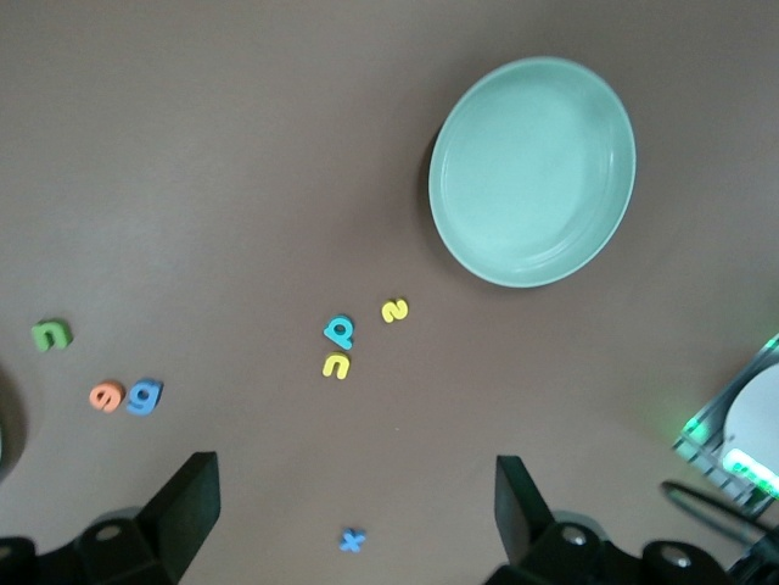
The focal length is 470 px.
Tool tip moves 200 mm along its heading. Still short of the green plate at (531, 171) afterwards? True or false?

True

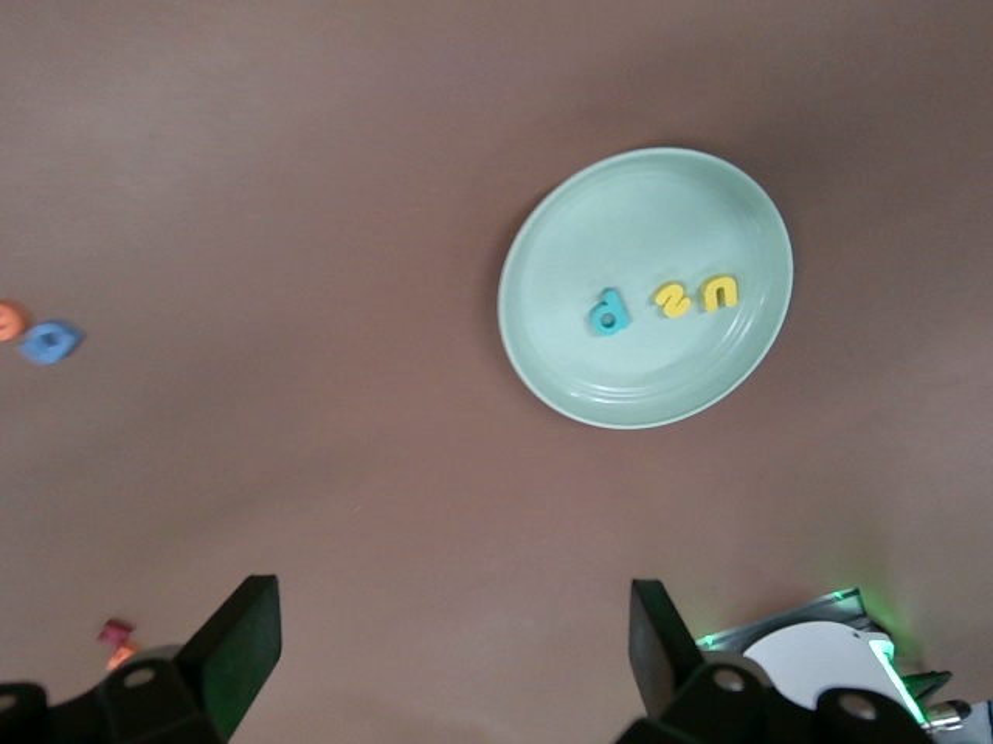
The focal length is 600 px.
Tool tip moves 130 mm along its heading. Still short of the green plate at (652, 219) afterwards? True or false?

True

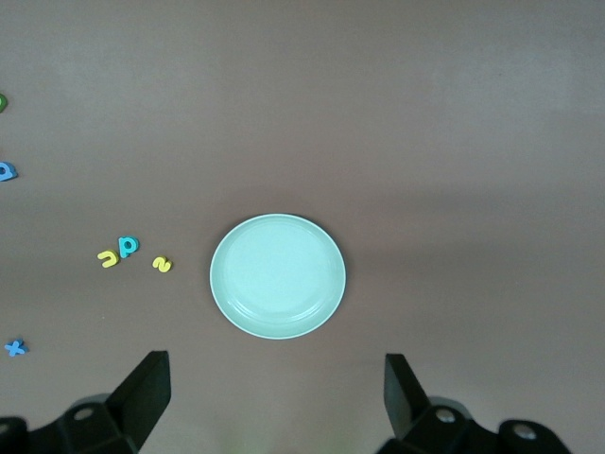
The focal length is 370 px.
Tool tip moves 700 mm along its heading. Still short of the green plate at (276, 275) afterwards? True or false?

False

